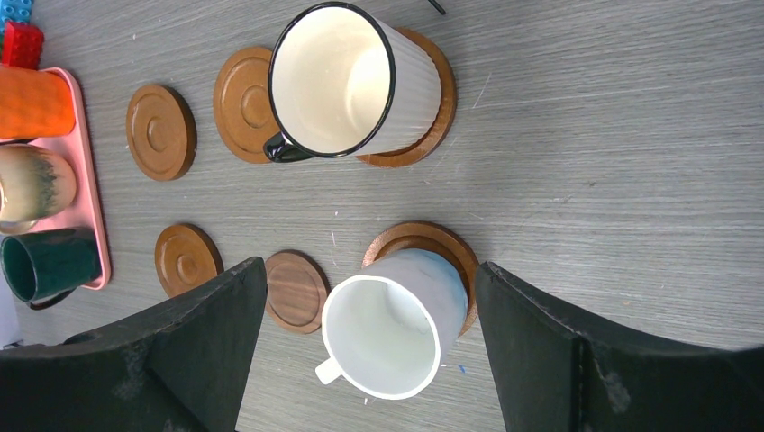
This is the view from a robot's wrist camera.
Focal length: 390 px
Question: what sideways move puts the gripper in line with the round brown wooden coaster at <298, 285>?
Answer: Left by 0.08 metres

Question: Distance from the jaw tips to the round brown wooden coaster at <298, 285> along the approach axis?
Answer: 0.12 metres

